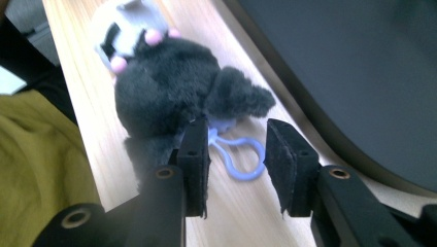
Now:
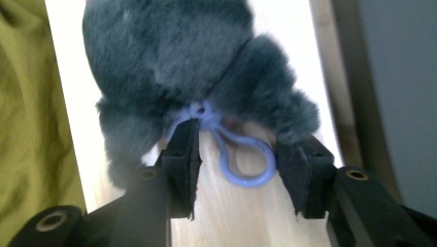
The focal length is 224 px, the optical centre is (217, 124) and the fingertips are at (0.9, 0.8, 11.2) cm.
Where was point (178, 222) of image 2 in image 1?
[192, 221]
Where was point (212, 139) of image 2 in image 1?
[213, 150]
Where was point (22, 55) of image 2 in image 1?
[39, 151]
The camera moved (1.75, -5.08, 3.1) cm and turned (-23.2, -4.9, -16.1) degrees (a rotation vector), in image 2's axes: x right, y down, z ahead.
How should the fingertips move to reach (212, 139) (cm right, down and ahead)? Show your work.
Match in image 1: (213, 150)
Lens distortion: small
Without the rotation = (213, 150) rotated by (23.2, 4.9, 16.1) degrees = (238, 59)
Shift in y = 59 - 139 = -80 px
Pixels from centre = 59 - 124 = -65 px
Depth = (focal length * move down - pixels from centre * move ahead) / shift = (224 * (-5.08) - (-65) * 3.1) / (-80) = (-1137.92 - (-201.5)) / (-80) = -936.42 / (-80) = 11.7 cm
Right of the camera = (x - centre x) * depth / focal length = (212 - 217) * 11.7 / 224 = -0.3 cm
Down from the camera = (y - centre y) * depth / focal length = (139 - 124) * 11.7 / 224 = 0.8 cm
Offset = (right, down, depth) - fingertips = (-0.3, 0.8, 11.7) - (0.9, 0.8, 11.2) = (-1.2, 0.0, 0.5) cm
Between the fingers? yes
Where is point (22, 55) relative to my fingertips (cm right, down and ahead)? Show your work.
Match in image 1: (39, 151)
Lens distortion: small
Without the rotation = (39, 151) rotated by (23.2, 4.9, 16.1) degrees = (68, 11)
Shift in x = 68 - 22 = 46 px
Pixels from centre = 68 - 217 = -149 px
Depth = (focal length * move right - pixels from centre * move ahead) / shift = (224 * 1.75 - (-149) * 3.1) / 46 = (392 - (-461.9)) / 46 = 853.9 / 46 = 18.6 cm
Right of the camera: about -16.4 cm
Down from the camera: about -5.8 cm
Offset = (right, down, depth) - fingertips = (-16.4, -5.8, 18.6) - (0.9, 0.8, 11.2) = (-17.3, -6.6, 7.4) cm
Between the fingers? no
